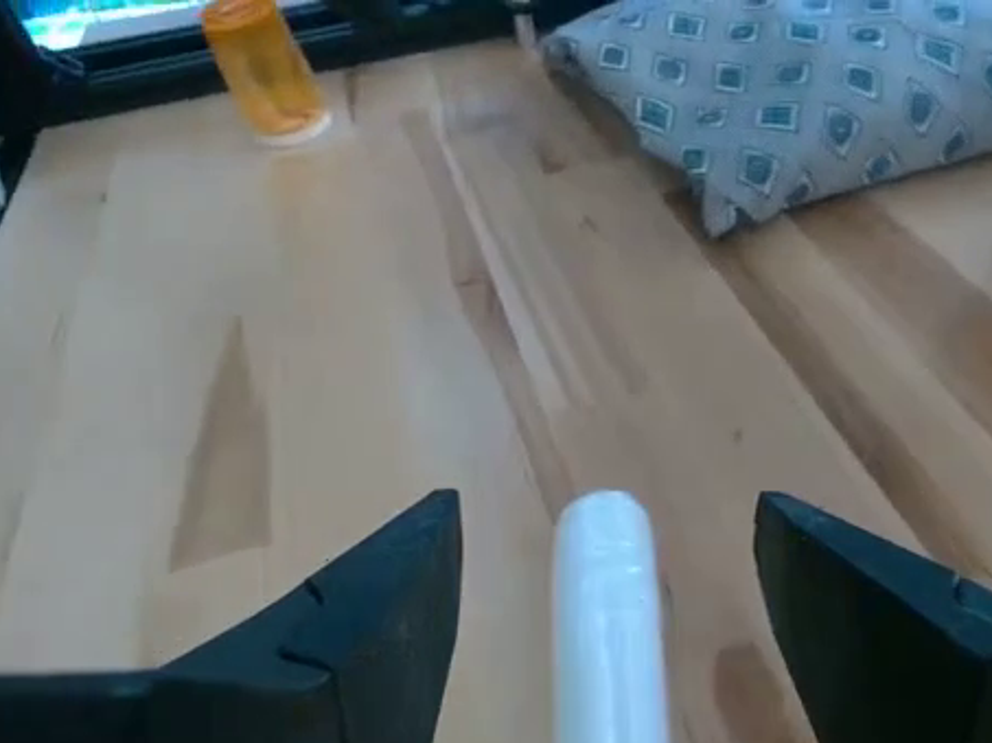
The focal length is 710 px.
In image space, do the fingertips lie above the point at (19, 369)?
no
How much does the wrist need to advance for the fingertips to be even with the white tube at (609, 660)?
0.035 m
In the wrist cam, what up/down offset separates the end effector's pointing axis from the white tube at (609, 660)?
0.057 m down
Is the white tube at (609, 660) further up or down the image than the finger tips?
down
